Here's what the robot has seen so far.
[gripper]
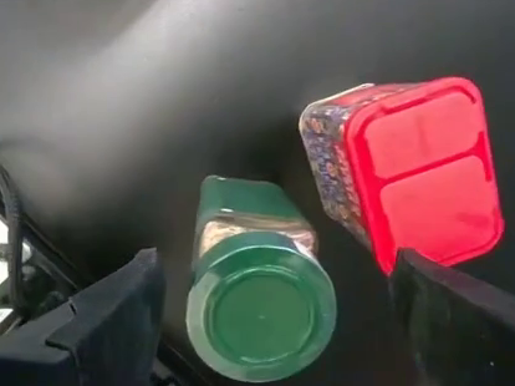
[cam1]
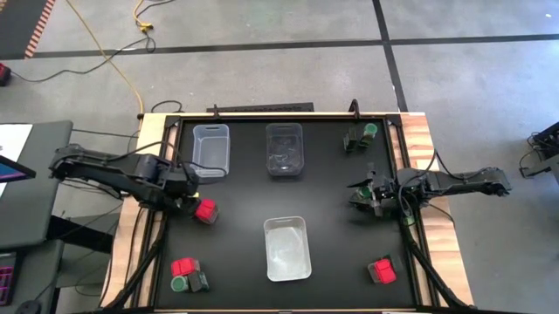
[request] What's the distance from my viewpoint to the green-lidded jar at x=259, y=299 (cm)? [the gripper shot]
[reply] around 11.2 centimetres
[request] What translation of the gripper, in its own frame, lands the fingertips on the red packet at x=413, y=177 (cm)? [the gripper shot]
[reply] 5.0 centimetres right, then 1.5 centimetres up, then 3.9 centimetres forward
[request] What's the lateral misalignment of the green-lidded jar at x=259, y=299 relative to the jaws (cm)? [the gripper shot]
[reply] 0.5 centimetres left
